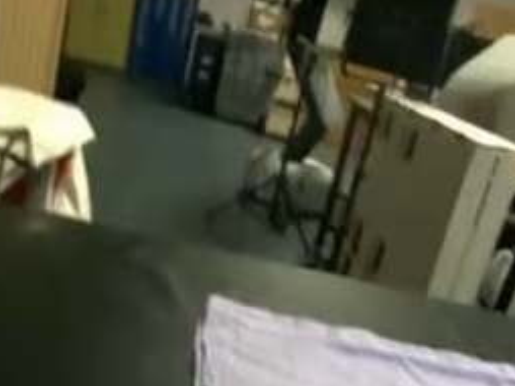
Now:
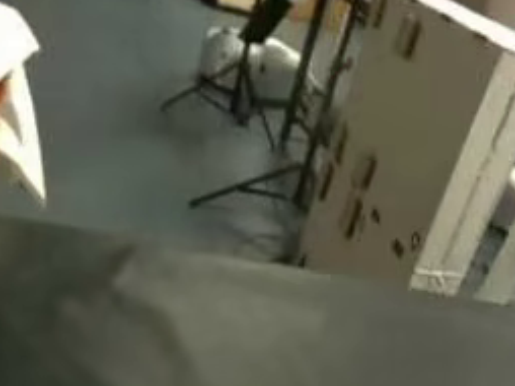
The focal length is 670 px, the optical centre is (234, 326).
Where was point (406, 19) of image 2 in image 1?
[406, 127]
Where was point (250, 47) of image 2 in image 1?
[288, 164]
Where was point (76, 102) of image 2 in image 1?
[129, 209]
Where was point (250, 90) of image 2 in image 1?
[287, 202]
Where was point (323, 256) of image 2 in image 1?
hidden
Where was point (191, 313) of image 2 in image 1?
[179, 271]
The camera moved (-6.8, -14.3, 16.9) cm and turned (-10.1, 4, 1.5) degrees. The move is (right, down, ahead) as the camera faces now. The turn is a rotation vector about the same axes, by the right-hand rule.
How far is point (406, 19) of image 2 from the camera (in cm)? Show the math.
In image 1: (406, 127)
Lens distortion: small
Corrected for the turn = (406, 127) rotated by (10.1, -4, -1.5) degrees = (360, -10)
Shift in x = 360 - 406 = -46 px
Pixels from centre = 360 - 234 = 126 px
Depth = (focal length × move right - pixels from centre × move ahead) / shift = (670 × (-6.8) - 126 × 16.9) / (-46) = (-4556 - 2129.4) / (-46) = -6685.4 / (-46) = 145.3 cm
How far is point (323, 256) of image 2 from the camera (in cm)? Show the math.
In image 1: hidden, so can't triangulate
Estimated depth ≈ 187.5 cm
